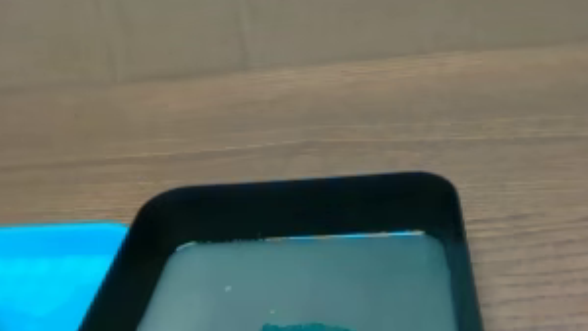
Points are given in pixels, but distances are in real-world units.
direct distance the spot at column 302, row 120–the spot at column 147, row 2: 21 cm.
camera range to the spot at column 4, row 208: 50 cm.
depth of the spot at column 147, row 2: 62 cm.
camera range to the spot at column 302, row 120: 54 cm.
